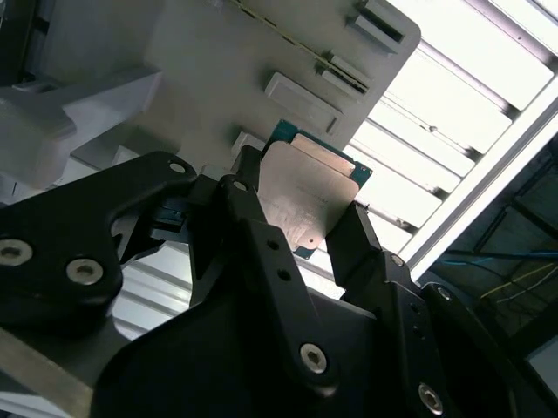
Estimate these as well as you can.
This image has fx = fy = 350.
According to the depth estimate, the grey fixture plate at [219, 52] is 0.235 m from the camera.
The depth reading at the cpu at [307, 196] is 0.143 m.
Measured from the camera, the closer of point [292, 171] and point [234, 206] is point [234, 206].
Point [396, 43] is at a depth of 0.211 m.
